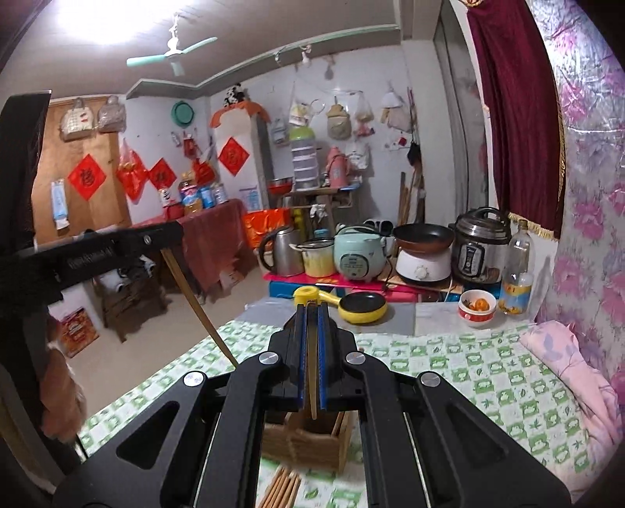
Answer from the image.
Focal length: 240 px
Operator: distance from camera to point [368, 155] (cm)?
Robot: 221
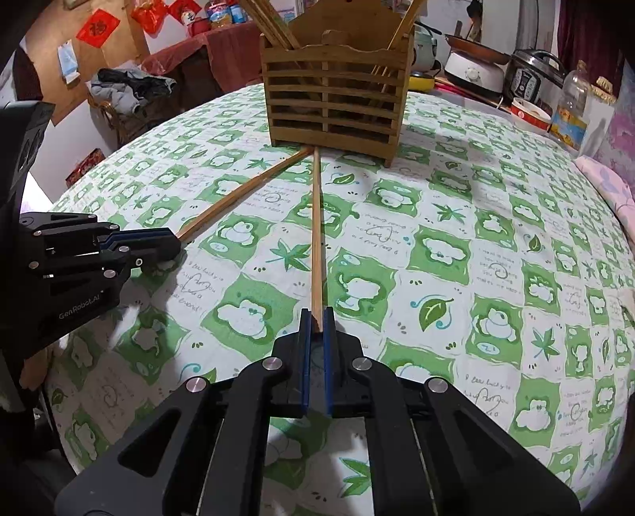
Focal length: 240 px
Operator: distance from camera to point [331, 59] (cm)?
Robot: 17
